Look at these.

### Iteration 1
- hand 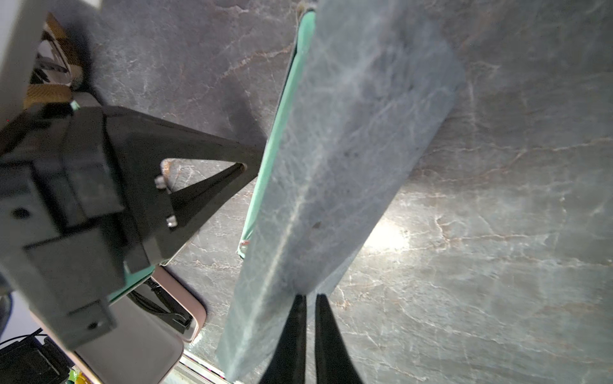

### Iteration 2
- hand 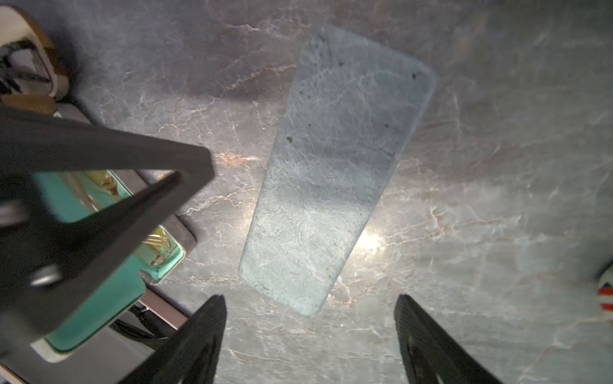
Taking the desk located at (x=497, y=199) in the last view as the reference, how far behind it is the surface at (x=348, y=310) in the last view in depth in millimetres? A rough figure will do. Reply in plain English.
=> Seen from the camera, the surface at (x=348, y=310) in the last view lies further off than the desk located at (x=497, y=199) in the last view by about 50 millimeters.
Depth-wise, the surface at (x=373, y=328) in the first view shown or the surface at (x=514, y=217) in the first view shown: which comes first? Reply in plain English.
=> Of the surface at (x=373, y=328) in the first view shown and the surface at (x=514, y=217) in the first view shown, the lower depth value goes to the surface at (x=514, y=217) in the first view shown.
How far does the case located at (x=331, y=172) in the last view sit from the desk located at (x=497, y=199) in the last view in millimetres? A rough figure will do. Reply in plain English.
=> The estimated distance from the case located at (x=331, y=172) in the last view to the desk located at (x=497, y=199) in the last view is 104 millimeters.
